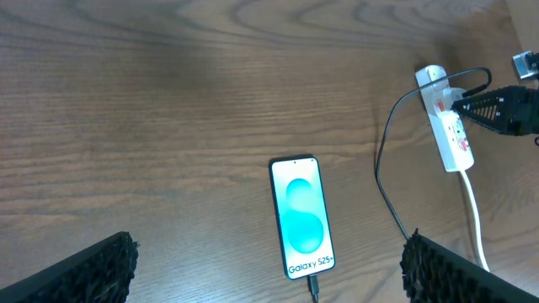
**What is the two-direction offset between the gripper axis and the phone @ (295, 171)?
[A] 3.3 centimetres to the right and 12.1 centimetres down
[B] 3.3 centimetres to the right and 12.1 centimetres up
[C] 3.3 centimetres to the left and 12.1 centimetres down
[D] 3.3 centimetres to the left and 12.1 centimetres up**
A

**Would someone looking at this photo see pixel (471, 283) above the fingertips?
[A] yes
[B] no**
B

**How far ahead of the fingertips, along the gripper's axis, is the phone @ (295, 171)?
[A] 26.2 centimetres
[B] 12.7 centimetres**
A

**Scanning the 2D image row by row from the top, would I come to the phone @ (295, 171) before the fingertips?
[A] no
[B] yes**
B

